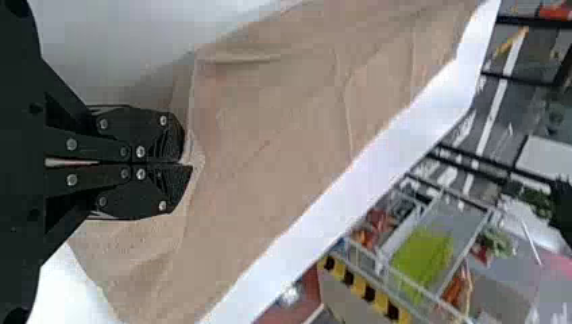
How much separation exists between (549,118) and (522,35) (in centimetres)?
652.3

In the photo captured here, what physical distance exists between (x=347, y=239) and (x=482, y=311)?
1.143 metres

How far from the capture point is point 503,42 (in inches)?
150.49

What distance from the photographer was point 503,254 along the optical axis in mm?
1648

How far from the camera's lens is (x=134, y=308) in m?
0.290

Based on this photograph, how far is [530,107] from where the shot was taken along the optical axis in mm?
8373

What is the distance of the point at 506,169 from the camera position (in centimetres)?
193.6

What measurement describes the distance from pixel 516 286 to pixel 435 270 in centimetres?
94.7

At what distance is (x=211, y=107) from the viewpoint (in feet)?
0.928

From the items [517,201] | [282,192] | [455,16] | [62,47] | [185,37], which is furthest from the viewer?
[517,201]

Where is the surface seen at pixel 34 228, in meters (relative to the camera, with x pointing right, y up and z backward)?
(-0.080, -0.021, -0.090)

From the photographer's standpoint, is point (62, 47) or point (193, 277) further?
point (193, 277)

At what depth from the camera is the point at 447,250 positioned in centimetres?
161.8

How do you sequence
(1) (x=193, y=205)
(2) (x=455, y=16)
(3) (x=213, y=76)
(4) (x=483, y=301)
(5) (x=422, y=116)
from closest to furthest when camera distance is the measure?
1. (3) (x=213, y=76)
2. (1) (x=193, y=205)
3. (2) (x=455, y=16)
4. (5) (x=422, y=116)
5. (4) (x=483, y=301)

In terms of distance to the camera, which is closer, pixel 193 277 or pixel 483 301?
pixel 193 277

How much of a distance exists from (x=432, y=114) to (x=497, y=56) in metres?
4.295

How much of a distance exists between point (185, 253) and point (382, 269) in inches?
82.95

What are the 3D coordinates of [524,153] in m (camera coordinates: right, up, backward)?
(7.332, 0.236, -9.102)

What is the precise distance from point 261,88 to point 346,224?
0.390m

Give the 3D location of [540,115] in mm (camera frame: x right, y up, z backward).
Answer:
(7919, 1437, -9197)

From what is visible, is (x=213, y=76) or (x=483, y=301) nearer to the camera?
(x=213, y=76)

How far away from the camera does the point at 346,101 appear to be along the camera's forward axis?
412 mm

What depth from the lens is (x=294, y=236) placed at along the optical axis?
49.0cm
